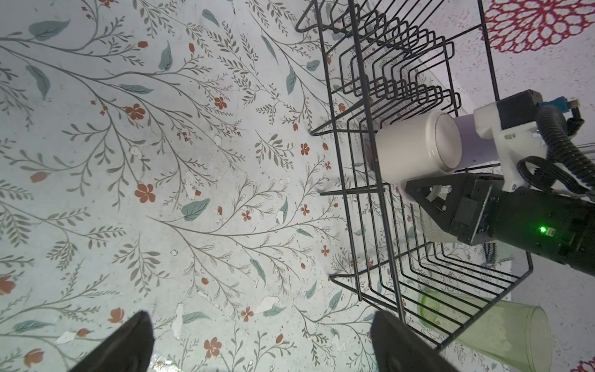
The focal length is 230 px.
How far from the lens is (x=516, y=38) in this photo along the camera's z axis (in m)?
0.532

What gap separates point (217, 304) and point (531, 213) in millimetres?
319

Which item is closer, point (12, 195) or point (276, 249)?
point (12, 195)

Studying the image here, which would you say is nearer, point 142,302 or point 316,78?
point 142,302

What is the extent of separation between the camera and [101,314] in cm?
18.0

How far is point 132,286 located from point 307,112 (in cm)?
28.9

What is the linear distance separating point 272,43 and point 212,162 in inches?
7.13

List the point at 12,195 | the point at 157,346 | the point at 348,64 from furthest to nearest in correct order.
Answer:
the point at 348,64 → the point at 157,346 → the point at 12,195

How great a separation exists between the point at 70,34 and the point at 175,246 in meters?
0.206

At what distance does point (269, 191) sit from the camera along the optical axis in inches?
11.51

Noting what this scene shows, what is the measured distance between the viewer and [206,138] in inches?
9.94

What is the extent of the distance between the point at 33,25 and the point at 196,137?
157 millimetres

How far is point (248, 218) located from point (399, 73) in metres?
0.416

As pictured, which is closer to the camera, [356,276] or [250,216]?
[250,216]

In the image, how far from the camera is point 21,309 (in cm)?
15.1

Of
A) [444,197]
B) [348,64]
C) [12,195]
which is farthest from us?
[348,64]

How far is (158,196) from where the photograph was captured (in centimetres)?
21.7

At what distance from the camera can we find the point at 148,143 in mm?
217

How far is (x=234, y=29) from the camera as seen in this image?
289 mm

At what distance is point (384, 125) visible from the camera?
1.467ft

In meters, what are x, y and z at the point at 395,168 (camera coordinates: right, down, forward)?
(0.136, -0.022, 0.353)

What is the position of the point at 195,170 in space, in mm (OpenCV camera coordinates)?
(-111, -16, 241)

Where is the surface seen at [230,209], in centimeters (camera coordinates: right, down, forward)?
(-7.8, 2.5, 25.9)
